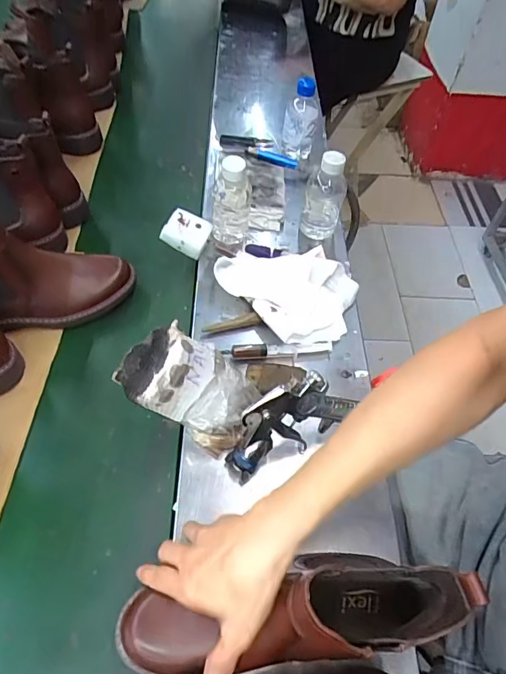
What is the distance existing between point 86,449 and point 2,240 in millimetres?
263

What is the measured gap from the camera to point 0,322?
22.95 inches

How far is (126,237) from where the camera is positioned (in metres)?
0.73

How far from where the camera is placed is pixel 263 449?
473 millimetres

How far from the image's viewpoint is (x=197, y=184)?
2.746ft

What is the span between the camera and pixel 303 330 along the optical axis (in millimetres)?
589

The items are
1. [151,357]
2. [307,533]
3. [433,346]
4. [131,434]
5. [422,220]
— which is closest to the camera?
[307,533]

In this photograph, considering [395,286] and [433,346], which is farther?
[395,286]

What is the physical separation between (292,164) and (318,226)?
183mm

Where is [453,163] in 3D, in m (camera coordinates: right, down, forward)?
(0.984, -0.850, 2.203)

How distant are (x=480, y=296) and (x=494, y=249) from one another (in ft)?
0.70

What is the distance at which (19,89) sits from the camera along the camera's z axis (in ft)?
2.35

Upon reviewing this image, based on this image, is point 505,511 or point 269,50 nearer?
point 505,511

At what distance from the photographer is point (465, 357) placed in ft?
1.05

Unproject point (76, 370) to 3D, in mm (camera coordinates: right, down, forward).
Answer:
(-229, 44, 583)

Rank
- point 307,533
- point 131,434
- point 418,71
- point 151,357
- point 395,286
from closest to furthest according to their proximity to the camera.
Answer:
1. point 307,533
2. point 151,357
3. point 131,434
4. point 418,71
5. point 395,286

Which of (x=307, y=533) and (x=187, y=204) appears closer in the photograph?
(x=307, y=533)

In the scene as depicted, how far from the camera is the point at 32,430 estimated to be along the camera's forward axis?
0.53 metres

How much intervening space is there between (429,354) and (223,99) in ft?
2.67

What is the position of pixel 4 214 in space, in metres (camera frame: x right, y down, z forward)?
(-0.354, -0.175, 0.639)

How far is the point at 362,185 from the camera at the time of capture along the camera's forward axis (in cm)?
223.2

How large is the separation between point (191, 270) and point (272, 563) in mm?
446
